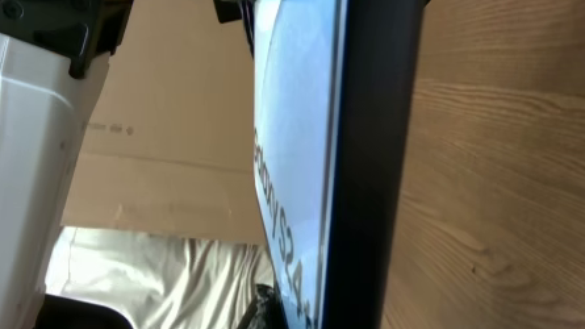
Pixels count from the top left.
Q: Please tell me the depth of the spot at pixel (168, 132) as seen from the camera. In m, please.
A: 1.093 meters.
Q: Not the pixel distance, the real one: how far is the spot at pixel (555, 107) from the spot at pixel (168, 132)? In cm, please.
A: 90.9 centimeters.
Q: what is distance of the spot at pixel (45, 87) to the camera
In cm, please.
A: 18.3 centimeters.
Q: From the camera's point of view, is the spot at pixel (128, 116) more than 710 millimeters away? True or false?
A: True.
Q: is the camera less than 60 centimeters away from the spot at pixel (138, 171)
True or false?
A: False.
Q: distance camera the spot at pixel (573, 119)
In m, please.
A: 0.345 meters.
